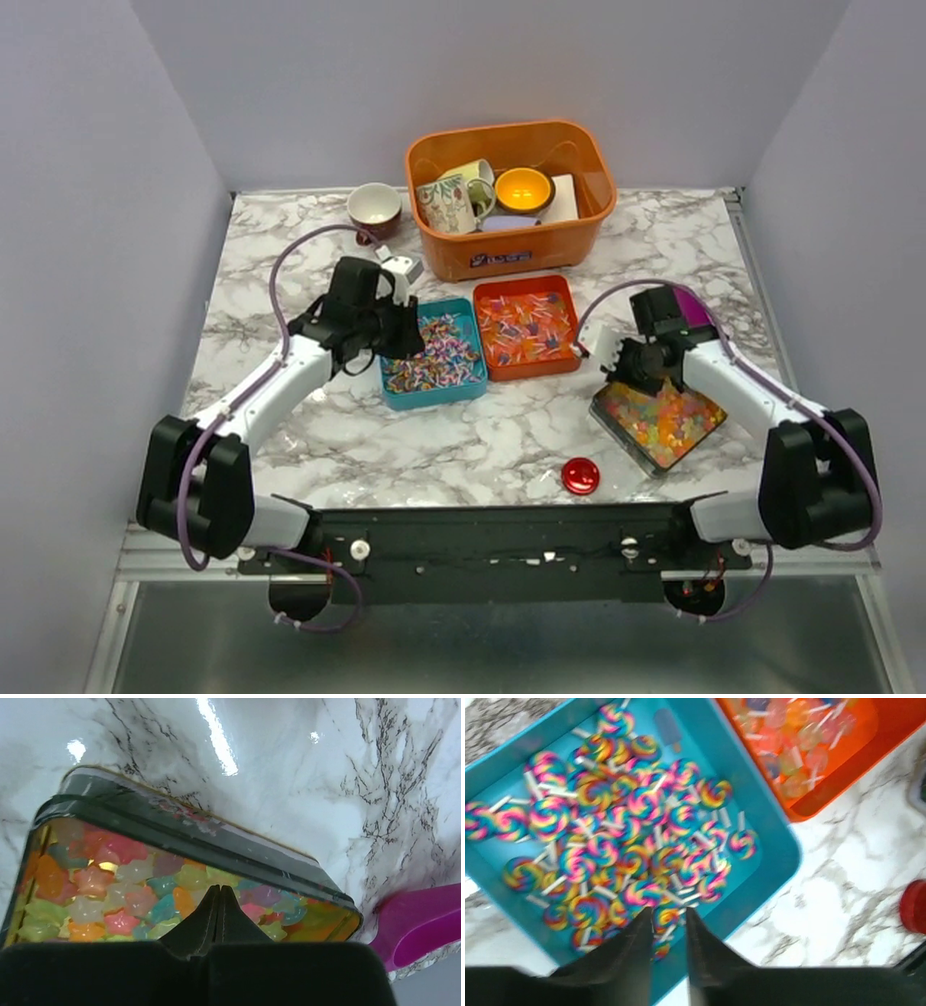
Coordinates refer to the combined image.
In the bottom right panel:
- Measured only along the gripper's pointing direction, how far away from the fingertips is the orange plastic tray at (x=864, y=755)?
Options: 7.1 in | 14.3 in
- 7.1 in
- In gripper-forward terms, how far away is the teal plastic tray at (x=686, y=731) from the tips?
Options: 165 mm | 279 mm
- 165 mm
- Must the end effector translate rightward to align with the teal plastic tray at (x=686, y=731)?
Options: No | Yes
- Yes
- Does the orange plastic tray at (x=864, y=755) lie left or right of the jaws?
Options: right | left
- right
